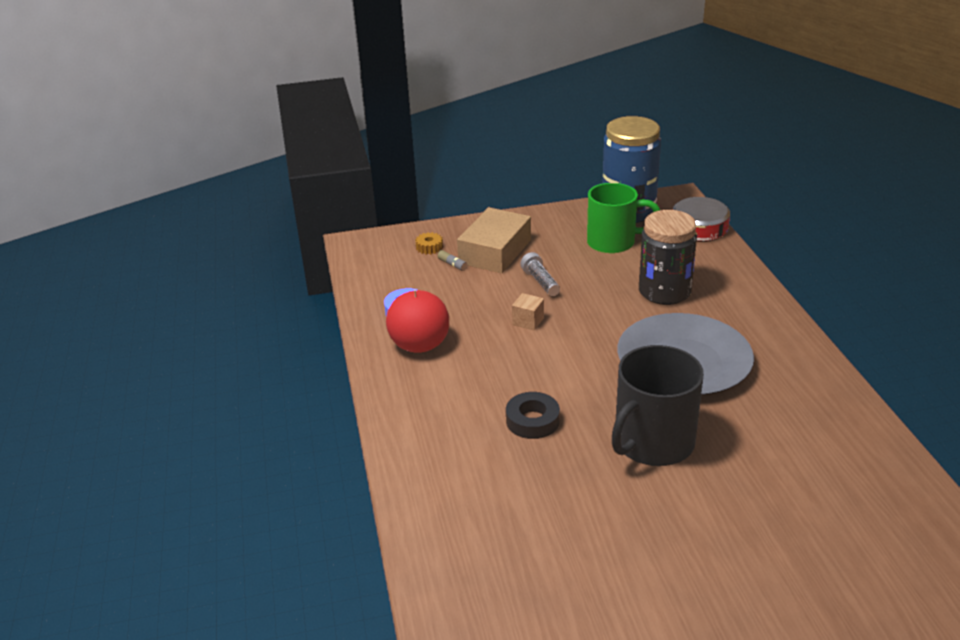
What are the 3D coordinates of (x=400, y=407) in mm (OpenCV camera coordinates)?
(-96, 106, 1194)

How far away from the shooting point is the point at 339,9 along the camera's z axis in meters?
3.741

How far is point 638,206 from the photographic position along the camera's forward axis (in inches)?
57.11

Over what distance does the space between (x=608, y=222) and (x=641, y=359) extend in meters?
0.369

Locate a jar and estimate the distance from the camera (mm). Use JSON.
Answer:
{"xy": [633, 158], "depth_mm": 1465}

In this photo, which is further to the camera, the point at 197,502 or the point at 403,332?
the point at 197,502

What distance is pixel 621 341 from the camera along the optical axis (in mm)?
1255

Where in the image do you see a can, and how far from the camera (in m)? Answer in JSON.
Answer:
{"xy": [706, 217], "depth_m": 1.472}

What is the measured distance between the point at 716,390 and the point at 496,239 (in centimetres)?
41.5

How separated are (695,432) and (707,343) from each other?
0.201 meters

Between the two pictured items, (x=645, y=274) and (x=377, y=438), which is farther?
(x=645, y=274)

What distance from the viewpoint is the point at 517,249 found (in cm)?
146.2

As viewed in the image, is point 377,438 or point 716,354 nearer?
point 377,438

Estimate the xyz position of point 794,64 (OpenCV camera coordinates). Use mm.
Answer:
(1419, -1153, 4459)

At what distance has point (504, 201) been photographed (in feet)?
11.496

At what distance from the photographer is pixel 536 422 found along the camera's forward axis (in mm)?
1134

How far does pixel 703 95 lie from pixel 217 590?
9.847ft

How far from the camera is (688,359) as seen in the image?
1.099m

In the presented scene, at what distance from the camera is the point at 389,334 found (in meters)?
1.263
